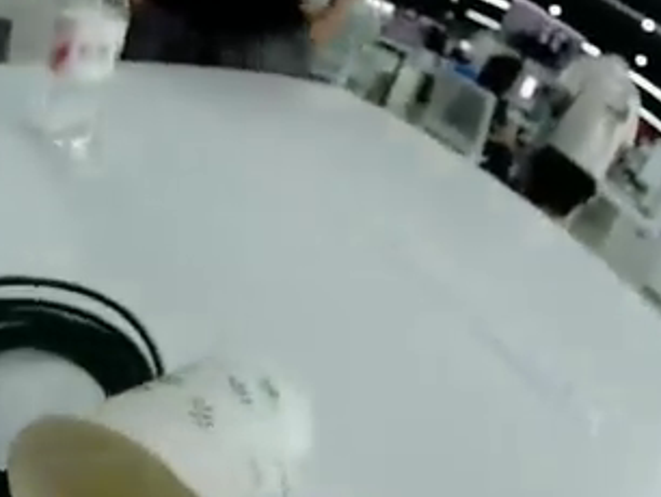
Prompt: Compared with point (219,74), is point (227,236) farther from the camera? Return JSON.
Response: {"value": false}

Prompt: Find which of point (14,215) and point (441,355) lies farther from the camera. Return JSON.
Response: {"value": "point (441,355)"}

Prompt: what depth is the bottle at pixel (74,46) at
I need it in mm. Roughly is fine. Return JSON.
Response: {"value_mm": 278}

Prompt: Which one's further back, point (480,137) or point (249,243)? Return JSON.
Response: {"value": "point (480,137)"}

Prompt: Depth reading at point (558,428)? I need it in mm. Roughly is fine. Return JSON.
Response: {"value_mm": 272}

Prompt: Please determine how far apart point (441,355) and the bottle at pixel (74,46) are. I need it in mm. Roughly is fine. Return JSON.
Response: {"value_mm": 338}

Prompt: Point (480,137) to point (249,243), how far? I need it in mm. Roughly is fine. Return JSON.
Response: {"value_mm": 2193}

